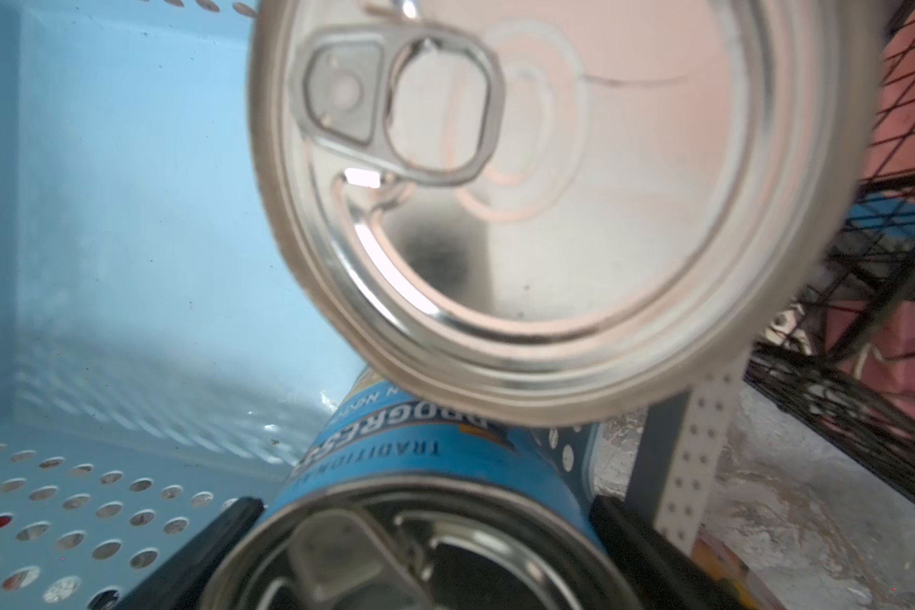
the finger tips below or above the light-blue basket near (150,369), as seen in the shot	below
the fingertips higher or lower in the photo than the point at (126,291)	lower
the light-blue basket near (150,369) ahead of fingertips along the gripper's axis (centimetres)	8.7
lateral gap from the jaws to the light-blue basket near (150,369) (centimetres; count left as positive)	+14.7
